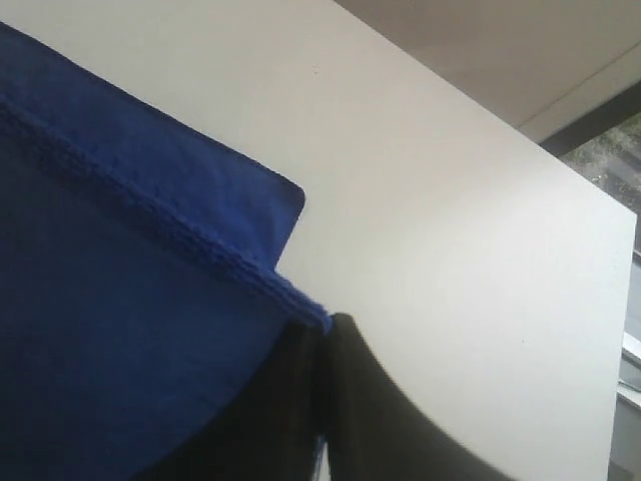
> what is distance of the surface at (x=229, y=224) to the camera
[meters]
roughly 0.379 meters
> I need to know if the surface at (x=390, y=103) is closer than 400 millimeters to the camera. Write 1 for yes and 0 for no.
0
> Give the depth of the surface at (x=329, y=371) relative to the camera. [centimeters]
roughly 9.7 centimeters
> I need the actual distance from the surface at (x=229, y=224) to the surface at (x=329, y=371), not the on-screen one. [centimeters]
roughly 29.2 centimeters
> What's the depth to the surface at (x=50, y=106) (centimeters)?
roughly 36.2 centimeters
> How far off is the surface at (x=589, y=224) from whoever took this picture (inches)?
roughly 21.3 inches
